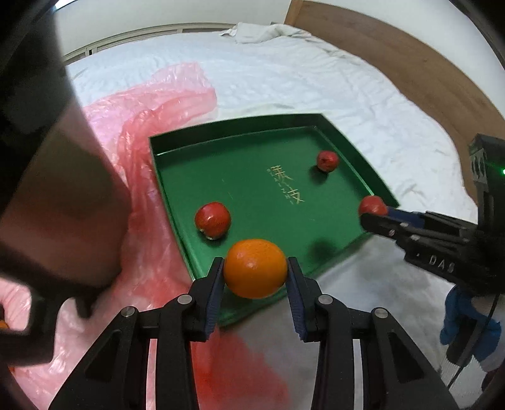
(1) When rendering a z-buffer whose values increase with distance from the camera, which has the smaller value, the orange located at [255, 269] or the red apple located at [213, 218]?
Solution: The orange.
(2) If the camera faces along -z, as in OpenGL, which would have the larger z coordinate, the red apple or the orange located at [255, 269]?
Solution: The orange.
